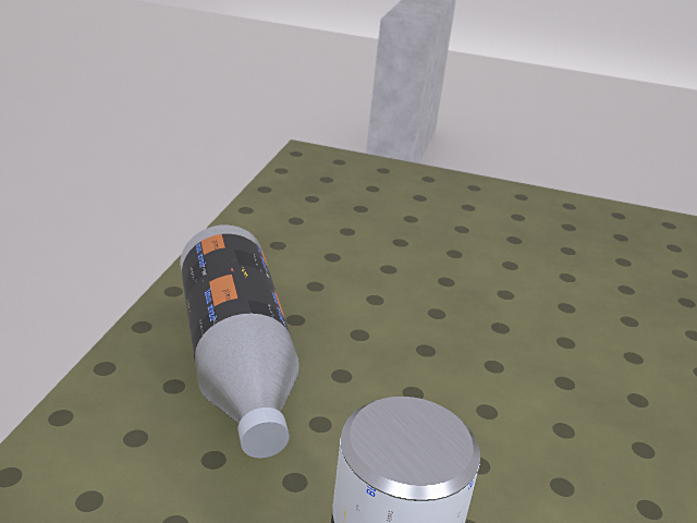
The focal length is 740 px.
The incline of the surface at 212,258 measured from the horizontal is 23 degrees.
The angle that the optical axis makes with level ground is 31 degrees.
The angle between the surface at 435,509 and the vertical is 0 degrees.
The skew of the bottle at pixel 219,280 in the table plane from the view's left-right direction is 75 degrees.
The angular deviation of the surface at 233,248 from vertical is 84 degrees.
